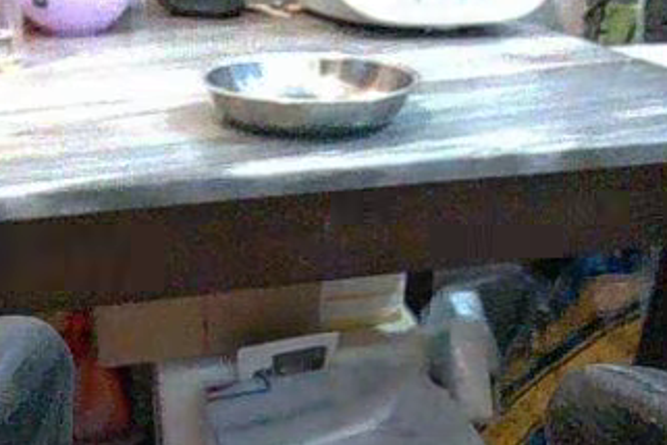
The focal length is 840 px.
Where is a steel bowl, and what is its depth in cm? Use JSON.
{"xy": [312, 107], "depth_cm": 54.2}
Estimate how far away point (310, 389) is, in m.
1.103
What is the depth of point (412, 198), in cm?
55.1
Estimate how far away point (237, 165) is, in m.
0.524
